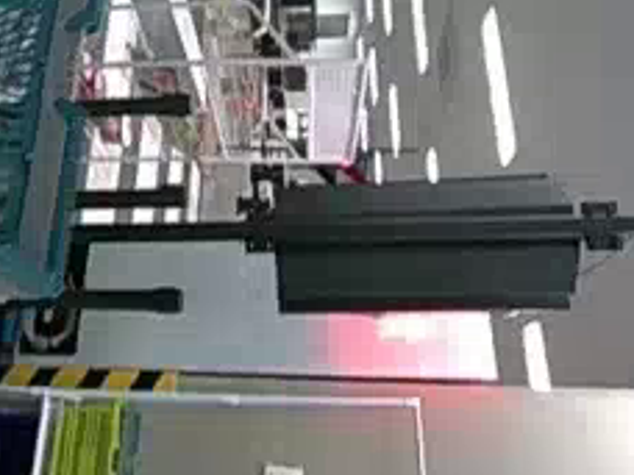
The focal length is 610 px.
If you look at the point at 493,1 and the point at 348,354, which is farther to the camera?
the point at 493,1

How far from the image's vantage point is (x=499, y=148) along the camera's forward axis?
468.7cm

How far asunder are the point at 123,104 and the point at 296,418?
1174 millimetres

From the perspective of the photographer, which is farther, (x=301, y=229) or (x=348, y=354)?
(x=348, y=354)

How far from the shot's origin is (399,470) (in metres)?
2.013

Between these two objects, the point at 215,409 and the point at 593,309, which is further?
the point at 593,309

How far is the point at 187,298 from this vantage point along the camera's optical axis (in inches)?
86.93

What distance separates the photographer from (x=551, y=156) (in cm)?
381.1

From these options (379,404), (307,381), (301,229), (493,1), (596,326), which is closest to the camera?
(301,229)

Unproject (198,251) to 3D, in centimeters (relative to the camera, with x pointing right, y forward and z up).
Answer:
(-45.8, 229.1, -5.3)

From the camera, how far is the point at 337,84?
2020 mm

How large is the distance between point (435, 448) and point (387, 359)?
12.09 inches

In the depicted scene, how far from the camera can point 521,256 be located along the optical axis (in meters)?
1.510

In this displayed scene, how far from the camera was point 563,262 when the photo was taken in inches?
59.78

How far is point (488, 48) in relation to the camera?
16.083ft

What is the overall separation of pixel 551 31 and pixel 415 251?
9.620 feet

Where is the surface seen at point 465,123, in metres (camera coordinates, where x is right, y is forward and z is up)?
(1.271, 5.513, 1.006)

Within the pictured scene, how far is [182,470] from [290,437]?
377 millimetres

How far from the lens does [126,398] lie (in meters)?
1.786

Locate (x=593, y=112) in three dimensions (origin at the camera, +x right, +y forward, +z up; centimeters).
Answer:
(139.9, 333.2, 65.1)

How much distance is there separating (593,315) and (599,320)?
0.220 ft

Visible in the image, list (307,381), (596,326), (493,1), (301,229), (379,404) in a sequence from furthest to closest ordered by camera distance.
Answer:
1. (493,1)
2. (596,326)
3. (307,381)
4. (379,404)
5. (301,229)

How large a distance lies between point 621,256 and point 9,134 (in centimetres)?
306.0
